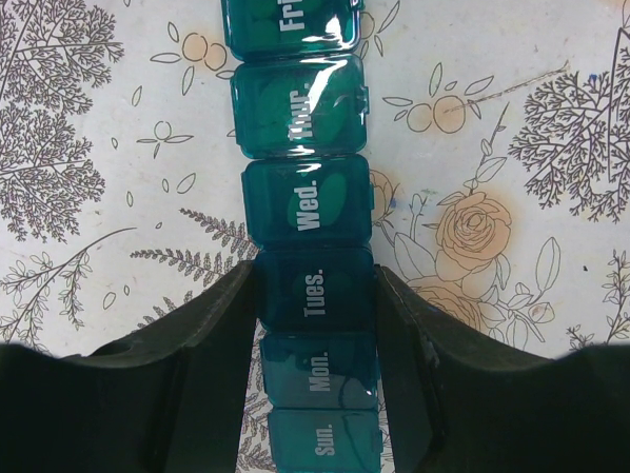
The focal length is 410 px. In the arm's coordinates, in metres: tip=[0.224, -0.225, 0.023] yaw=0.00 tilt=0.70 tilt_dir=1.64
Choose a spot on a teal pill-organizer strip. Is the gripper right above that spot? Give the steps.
Teal pill-organizer strip: at (298, 109)
Going straight down, the gripper lands at: (315, 273)
Gap right in the picture ~ -0.004 m
Gap up in the picture ~ 0.056 m
Picture right, in the arm's axes = (cos(yaw), sin(yaw)) = (cos(0.00), sin(0.00)) = (1.000, 0.000)
Picture up, in the arm's axes = (-sin(yaw), cos(yaw)) = (0.000, 1.000)
Move = gap right * picture right + gap up * picture up = -0.004 * (1.000, 0.000) + 0.056 * (0.000, 1.000) = (-0.004, 0.056) m
Goal = tip + move = (0.224, -0.225) + (-0.004, 0.056) = (0.220, -0.169) m
Distance to move = sqrt((-0.004)**2 + 0.056**2) = 0.056 m
Lined up (within 0.02 m)? 0.056 >= 0.02, so no
